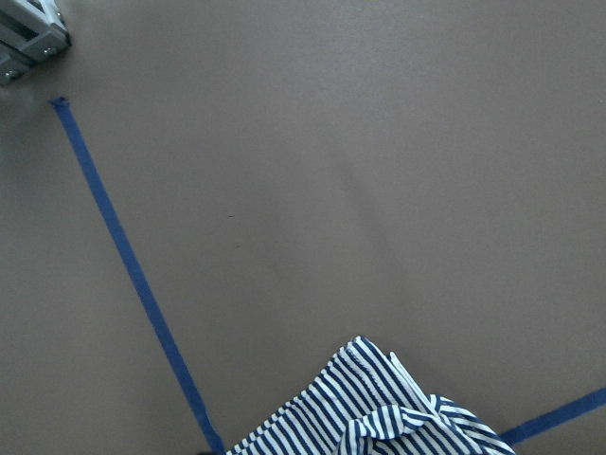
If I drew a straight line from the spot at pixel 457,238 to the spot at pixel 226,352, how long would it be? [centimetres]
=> 17.0
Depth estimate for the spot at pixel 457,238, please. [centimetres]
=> 28.1
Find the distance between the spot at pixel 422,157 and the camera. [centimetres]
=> 28.6
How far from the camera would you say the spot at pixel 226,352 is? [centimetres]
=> 29.5
